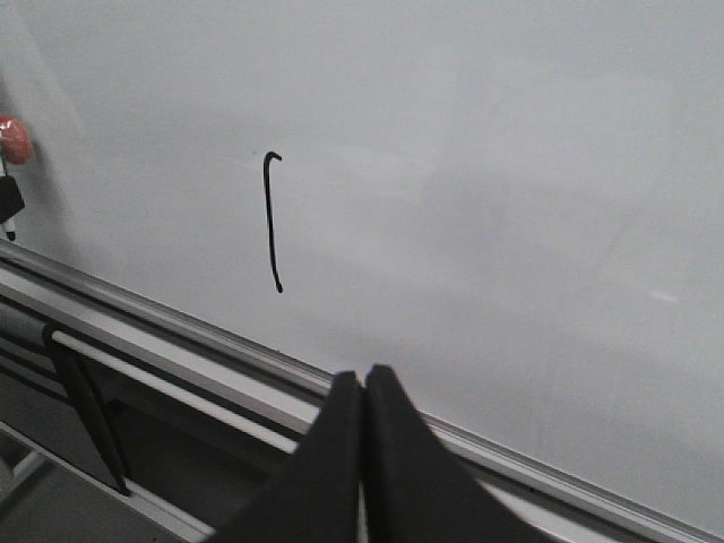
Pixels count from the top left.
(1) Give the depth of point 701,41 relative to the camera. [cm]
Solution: Around 17 centimeters
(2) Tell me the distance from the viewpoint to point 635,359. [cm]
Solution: Around 24 centimeters
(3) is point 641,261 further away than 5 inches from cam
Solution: Yes
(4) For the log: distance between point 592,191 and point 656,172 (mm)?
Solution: Around 22 millimeters
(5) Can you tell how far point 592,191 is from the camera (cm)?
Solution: Around 21 centimeters
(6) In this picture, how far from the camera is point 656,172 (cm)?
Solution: Around 19 centimeters
